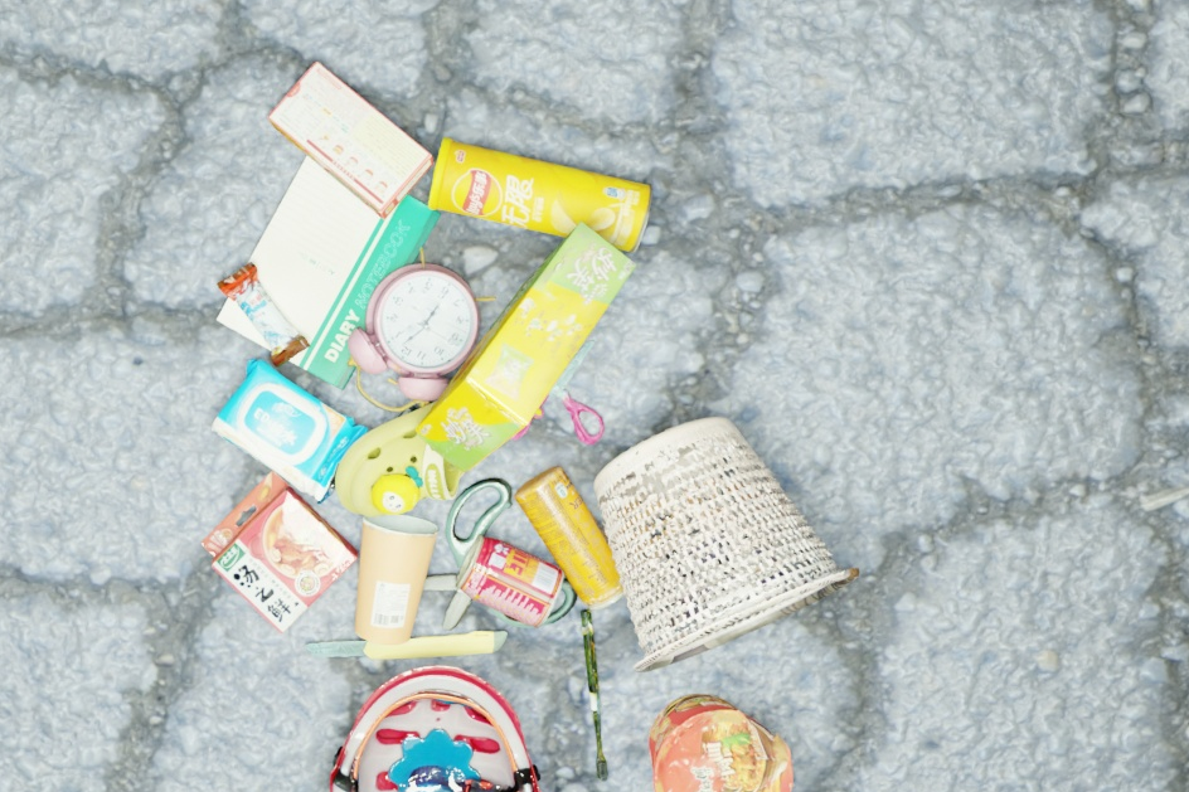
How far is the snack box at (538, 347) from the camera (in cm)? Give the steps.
Edge pixels: (609, 243), (445, 461)
Actual span across the line of sight ≈ 25.6 cm
Span in pixels = √((609 - 445)² + (461 - 243)²) = 273 px
Focal length ≈ 1160 px
Distance from the camera = focal length · actual span / span in pixels = 1160 · 25.6 / 273 = 108.8 cm
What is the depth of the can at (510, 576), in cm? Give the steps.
Edge pixels: (461, 567), (552, 610)
Actual span across the line of sight ≈ 10.2 cm
Span in pixels = √((552 - 461)² + (610 - 567)²) = 101 px
Distance from the camera = focal length · actual span / span in pixels = 1160 · 10.2 / 101 = 117.1 cm
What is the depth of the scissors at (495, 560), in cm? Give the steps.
Edge pixels: (464, 488), (547, 623)
Actual span across the line of sight ≈ 16.5 cm
Span in pixels = √((547 - 464)² + (623 - 488)²) = 158 px
Distance from the camera = focal length · actual span / span in pixels = 1160 · 16.5 / 158 = 121.1 cm
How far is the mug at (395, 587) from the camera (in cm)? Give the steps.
Edge pixels: (401, 515), (386, 644)
Actual span across the line of sight ≈ 13.4 cm
Span in pixels = √((401 - 386)² + (644 - 515)²) = 130 px
Distance from the camera = focal length · actual span / span in pixels = 1160 · 13.4 / 130 = 119.6 cm
